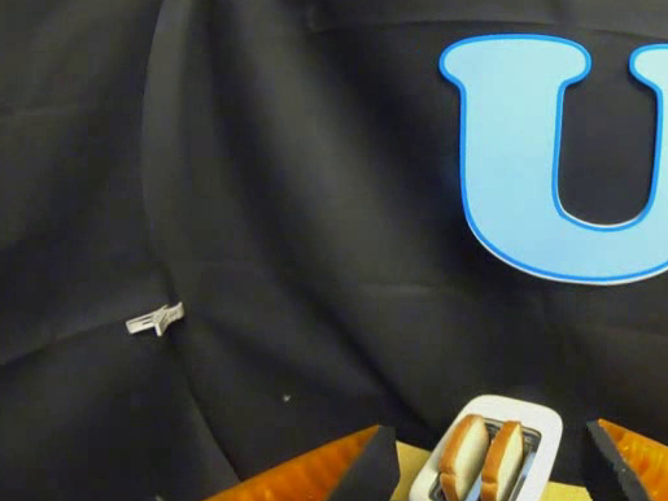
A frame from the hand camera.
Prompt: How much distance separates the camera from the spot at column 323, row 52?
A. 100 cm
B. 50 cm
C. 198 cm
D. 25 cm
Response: B

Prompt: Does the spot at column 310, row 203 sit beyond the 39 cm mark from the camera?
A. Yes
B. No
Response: A

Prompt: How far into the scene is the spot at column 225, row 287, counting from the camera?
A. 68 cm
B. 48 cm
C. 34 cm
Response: A

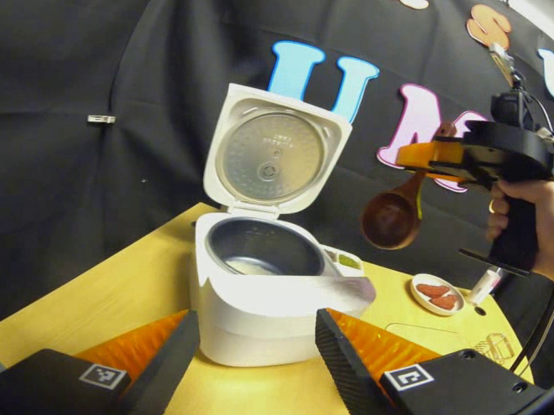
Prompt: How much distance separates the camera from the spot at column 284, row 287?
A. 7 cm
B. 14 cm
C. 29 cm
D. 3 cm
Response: C

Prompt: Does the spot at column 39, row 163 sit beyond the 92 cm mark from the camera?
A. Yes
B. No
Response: B

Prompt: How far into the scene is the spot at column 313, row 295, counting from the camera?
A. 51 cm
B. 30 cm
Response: B

